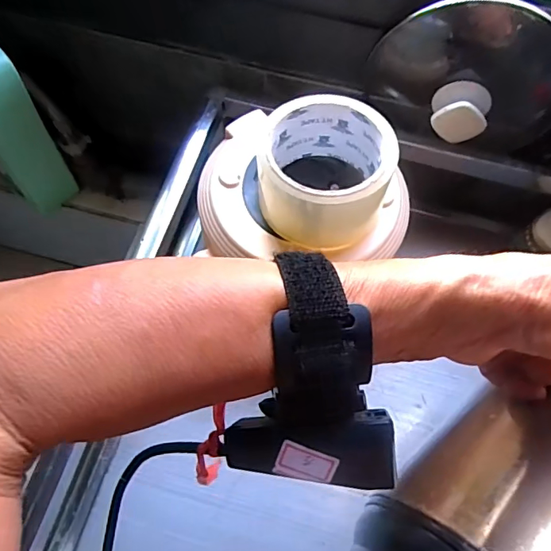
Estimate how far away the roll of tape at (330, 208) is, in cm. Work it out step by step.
Edges: (327, 94), (327, 251)
Real size ~ 11.1 cm
Size in pixels = 251 - 94 = 157 px
Focal length ~ 490 px
Distance = focal length * real size / size in pixels = 490 * 11.1 / 157 = 34.6 cm
